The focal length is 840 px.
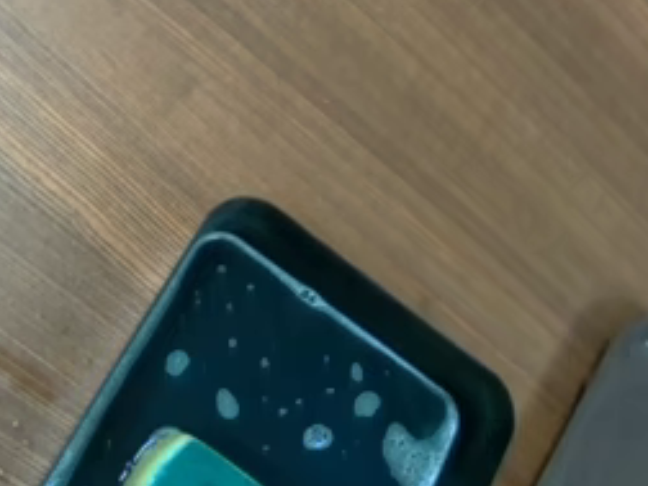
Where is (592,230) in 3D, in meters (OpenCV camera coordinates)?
(0.161, -0.007, 0.525)

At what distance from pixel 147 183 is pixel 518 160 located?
0.228 metres

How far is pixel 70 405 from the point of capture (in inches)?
14.03

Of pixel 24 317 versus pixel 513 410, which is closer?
pixel 24 317

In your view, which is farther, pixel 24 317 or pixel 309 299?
pixel 309 299

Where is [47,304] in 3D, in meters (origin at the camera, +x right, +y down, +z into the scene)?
(-0.123, 0.027, 0.361)

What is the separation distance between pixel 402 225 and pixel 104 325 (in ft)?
0.569

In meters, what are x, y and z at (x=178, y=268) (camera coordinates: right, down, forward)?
(-0.069, 0.012, 0.388)

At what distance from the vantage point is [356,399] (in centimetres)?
42.1

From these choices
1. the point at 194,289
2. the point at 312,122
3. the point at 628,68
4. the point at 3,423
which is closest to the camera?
the point at 3,423

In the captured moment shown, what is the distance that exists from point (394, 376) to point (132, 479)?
147 millimetres

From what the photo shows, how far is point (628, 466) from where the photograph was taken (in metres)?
0.496

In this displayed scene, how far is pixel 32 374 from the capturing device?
35.1cm

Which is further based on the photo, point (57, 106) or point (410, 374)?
point (410, 374)

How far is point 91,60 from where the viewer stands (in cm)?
39.8

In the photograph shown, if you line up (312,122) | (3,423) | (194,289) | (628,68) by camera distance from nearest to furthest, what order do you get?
(3,423) → (194,289) → (312,122) → (628,68)

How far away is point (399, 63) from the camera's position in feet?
1.588

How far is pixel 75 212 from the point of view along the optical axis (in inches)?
14.86

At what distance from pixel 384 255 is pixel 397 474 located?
11.4 cm

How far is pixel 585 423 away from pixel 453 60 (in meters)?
0.222

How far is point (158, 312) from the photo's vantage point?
14.98 inches

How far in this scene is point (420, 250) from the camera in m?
0.462

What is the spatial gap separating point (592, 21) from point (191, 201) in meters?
0.308
